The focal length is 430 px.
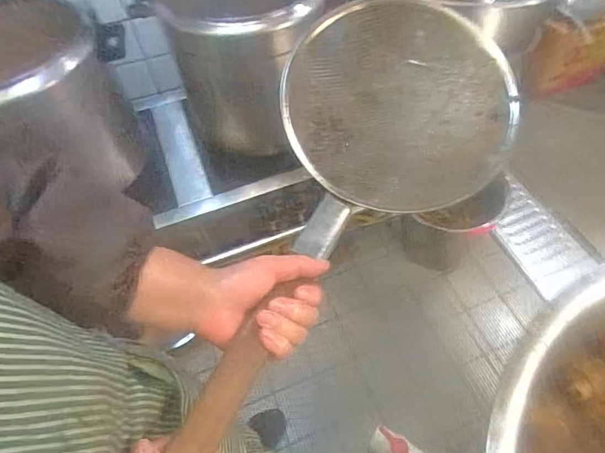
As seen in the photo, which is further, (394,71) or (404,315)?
(404,315)

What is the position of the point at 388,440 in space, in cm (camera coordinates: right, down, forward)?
(23.0, 56.3, 113.3)

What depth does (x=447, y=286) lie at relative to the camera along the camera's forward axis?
1.487 m

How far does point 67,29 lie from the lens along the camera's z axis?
1.123 m

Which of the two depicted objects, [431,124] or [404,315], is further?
[404,315]

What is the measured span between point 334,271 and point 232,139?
588mm

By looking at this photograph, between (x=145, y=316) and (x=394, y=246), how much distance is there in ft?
4.229

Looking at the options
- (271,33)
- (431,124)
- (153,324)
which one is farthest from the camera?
(271,33)

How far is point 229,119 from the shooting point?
4.539 feet

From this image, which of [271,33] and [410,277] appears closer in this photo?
[271,33]

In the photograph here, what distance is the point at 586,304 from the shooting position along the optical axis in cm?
55.8

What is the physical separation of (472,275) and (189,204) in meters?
0.984

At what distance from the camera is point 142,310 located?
14.73 inches

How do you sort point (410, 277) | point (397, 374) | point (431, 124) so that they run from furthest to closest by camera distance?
point (410, 277) > point (397, 374) > point (431, 124)

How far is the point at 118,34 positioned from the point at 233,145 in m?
0.459

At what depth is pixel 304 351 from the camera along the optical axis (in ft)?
4.498

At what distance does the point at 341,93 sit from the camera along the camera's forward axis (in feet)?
1.950

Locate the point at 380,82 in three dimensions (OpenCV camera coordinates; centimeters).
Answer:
(10.9, -20.2, 58.8)

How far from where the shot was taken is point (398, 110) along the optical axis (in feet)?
1.904

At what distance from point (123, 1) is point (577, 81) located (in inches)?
79.24

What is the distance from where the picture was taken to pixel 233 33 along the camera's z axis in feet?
3.341

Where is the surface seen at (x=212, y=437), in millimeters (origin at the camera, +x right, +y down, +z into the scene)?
(-68, 163, 347)

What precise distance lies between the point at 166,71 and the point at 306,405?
120.8 cm
